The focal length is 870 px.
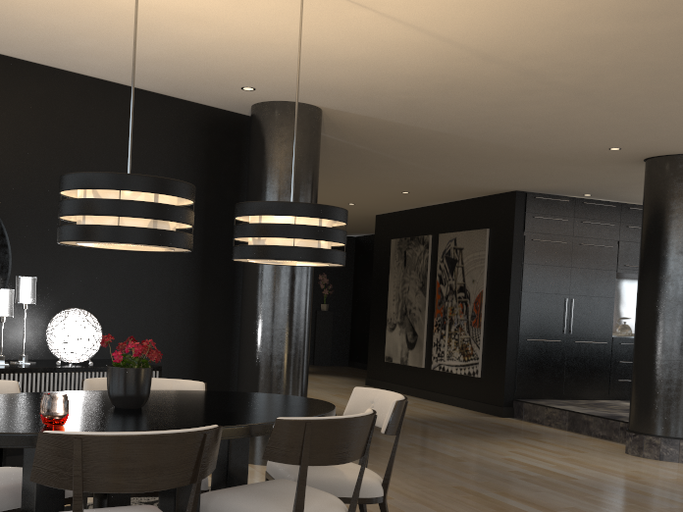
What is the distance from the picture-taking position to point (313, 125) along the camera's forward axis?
21.9 ft

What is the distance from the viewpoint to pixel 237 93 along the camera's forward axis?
6.40 metres

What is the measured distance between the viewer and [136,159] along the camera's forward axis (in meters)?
6.32

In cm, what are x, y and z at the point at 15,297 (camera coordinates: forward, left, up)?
(561, 215, -27)

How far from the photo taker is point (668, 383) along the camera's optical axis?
25.7 feet

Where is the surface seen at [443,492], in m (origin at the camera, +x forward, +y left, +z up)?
(5.81, -0.69, -1.61)

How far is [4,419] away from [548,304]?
28.3 ft

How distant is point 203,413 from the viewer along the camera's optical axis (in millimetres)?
3393

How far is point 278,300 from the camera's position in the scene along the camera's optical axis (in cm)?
648

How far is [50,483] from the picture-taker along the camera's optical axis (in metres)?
2.54

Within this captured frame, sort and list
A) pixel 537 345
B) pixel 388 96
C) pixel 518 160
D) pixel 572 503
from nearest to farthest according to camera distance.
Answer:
pixel 572 503 < pixel 388 96 < pixel 518 160 < pixel 537 345

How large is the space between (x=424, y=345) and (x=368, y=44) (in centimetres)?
760

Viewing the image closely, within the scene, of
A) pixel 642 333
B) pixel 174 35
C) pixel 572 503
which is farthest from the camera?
pixel 642 333

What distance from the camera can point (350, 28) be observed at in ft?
15.9

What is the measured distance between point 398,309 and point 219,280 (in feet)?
21.0

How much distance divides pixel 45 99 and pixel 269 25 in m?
1.86

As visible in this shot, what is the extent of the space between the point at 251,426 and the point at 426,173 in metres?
6.77

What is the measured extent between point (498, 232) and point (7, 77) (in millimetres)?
6719

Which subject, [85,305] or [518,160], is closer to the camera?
[85,305]

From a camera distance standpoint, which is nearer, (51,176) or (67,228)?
(67,228)

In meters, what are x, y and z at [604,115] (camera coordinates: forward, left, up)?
(6.62, -1.93, 1.02)

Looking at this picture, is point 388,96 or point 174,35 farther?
point 388,96

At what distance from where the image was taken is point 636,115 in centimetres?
658
